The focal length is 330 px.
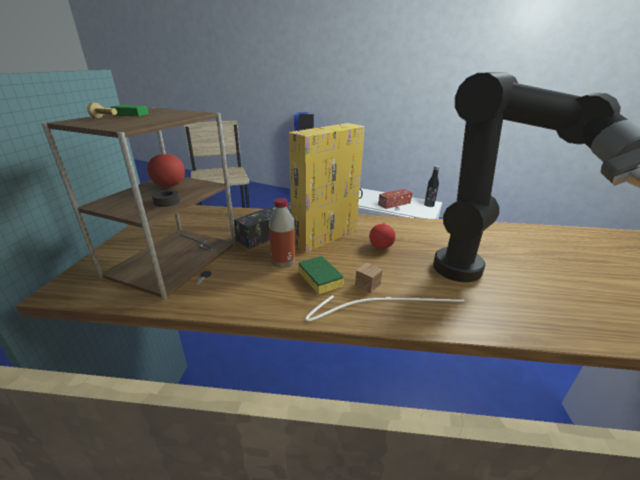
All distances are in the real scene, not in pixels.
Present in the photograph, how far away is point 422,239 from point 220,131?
615 mm

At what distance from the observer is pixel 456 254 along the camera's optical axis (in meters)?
0.770

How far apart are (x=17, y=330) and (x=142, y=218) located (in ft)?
1.488

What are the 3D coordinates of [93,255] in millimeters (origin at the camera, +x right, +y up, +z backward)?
(-504, -35, -732)

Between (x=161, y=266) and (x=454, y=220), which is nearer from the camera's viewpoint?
(x=454, y=220)

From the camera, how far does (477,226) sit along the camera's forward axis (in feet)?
2.289

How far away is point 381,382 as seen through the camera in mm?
1528

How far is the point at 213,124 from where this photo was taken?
8.836ft

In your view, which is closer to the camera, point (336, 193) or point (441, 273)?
point (441, 273)

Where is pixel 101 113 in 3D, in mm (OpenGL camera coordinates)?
(-429, 248, -646)

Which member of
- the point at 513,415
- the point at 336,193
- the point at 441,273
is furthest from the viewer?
the point at 513,415

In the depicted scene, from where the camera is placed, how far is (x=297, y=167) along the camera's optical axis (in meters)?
0.788

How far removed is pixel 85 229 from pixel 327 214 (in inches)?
21.76

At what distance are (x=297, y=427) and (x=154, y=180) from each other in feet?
2.260

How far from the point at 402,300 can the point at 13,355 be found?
0.879m

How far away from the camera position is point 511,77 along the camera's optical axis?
2.061ft

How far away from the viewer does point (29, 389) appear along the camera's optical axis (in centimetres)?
26.9

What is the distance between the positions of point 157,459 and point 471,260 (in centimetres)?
70.4

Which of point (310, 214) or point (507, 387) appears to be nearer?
point (310, 214)

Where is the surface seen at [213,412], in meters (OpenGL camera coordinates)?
(-0.083, -0.134, -0.256)

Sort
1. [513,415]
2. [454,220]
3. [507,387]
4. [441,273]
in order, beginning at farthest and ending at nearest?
[507,387]
[513,415]
[441,273]
[454,220]

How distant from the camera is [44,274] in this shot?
80.2 cm

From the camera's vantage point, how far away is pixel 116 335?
1073 millimetres
